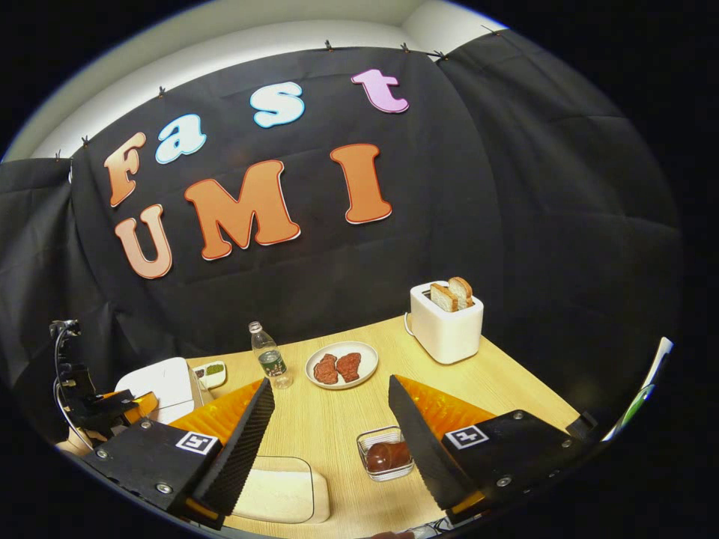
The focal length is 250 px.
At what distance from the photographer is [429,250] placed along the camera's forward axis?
85.4 cm

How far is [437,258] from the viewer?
0.86 meters

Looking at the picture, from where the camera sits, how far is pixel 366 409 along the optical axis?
1.405 ft

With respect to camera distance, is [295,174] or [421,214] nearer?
[295,174]

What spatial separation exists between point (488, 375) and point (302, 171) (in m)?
0.83

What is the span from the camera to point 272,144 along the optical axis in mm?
660

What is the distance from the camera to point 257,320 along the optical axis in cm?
80.7

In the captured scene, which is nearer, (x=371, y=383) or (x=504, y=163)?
(x=371, y=383)

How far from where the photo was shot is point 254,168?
26.17 inches

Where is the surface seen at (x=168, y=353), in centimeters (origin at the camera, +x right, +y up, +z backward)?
(-89.3, -46.0, -81.2)

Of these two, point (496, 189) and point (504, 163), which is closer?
point (504, 163)

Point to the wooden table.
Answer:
(518, 397)

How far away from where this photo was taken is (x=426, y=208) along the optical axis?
811 millimetres

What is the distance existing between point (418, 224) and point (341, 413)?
700mm

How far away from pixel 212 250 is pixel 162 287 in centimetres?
31.5

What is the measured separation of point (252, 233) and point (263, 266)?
0.13 m

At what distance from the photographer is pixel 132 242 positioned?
2.081ft

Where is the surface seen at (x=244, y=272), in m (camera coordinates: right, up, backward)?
(-0.390, -0.012, -0.753)
